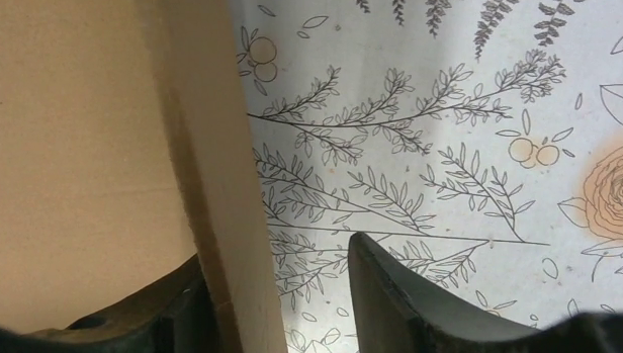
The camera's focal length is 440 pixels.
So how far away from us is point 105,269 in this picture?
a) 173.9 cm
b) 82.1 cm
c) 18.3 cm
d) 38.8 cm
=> c
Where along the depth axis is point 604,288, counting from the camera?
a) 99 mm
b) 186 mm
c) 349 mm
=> b
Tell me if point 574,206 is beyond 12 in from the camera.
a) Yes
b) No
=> b
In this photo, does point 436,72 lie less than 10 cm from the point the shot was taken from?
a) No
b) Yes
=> a
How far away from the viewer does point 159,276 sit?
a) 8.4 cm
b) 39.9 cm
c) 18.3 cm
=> c
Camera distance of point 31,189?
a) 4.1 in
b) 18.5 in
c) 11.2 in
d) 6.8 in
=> d
